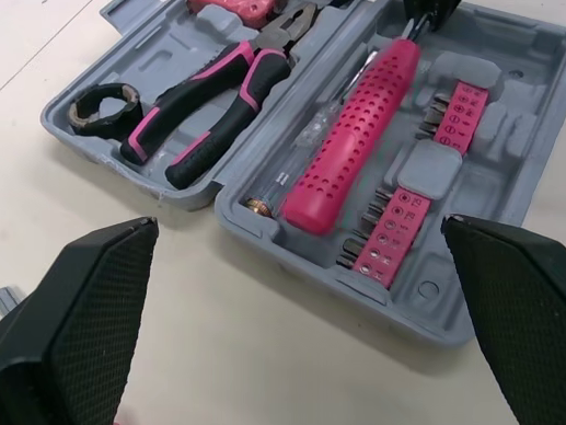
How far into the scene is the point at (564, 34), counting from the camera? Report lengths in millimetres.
235 mm.
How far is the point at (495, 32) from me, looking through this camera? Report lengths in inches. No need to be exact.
10 in.
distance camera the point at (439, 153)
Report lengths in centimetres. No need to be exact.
20 cm.
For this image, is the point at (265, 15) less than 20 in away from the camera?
Yes.
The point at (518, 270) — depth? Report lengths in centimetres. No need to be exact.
7 cm.
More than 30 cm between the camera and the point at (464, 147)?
No.
